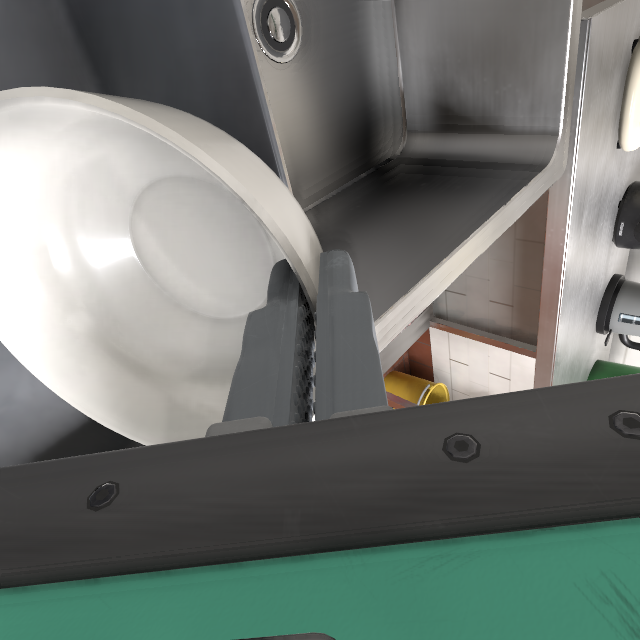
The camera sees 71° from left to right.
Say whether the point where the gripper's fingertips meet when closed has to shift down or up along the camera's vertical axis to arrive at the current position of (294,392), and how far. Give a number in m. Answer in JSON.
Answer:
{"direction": "down", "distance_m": 0.029}

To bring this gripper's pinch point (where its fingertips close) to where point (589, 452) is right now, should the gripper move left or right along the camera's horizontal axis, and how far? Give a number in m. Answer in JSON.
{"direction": "right", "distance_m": 0.034}

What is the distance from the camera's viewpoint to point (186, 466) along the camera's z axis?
0.07 meters

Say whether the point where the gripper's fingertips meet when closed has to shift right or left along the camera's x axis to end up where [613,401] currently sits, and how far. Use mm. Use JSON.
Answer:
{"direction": "right", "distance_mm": 40}

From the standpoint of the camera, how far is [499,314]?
6.066 feet

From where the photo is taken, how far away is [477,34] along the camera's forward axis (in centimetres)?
70.9

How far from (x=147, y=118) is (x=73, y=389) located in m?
0.14

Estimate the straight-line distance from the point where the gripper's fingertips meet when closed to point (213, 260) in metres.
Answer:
0.06

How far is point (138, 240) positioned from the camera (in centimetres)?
20.1

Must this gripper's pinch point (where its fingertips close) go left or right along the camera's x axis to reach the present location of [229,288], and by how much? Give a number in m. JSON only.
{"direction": "left", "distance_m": 0.039}

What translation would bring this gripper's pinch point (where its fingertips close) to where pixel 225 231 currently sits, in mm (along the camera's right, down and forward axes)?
(-37, -23, 32)

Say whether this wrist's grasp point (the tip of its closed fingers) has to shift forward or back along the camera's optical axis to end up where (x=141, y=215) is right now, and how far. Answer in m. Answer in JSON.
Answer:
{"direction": "forward", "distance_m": 0.040}

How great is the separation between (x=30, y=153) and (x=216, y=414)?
12.4 centimetres

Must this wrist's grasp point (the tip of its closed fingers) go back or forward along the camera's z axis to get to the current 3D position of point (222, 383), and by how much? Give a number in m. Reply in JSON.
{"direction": "forward", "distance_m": 0.062}

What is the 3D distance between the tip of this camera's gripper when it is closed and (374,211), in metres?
0.57

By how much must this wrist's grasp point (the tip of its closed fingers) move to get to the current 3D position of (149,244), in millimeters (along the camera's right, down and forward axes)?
(-75, -20, 48)

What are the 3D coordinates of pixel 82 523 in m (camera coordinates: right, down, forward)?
(-0.032, 0.028, 0.061)

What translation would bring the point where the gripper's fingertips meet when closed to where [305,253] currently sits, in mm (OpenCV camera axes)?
(-3, -5, -26)

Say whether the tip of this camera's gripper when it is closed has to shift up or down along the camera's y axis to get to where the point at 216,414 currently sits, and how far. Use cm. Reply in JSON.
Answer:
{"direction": "down", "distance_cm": 5.7}

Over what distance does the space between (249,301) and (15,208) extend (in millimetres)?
96
